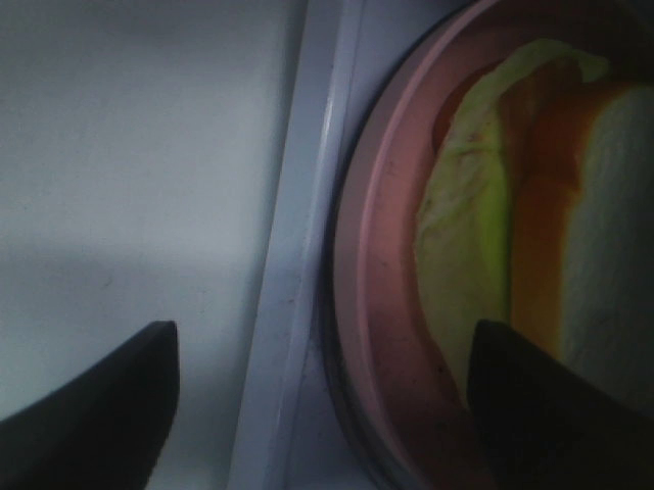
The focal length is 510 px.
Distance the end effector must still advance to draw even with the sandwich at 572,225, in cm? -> Approximately 7.3 centimetres
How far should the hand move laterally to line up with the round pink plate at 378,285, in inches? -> Right 0.8 inches
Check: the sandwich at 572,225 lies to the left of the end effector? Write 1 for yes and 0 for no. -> 0
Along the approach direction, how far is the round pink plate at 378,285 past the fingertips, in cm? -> Approximately 6.9 centimetres
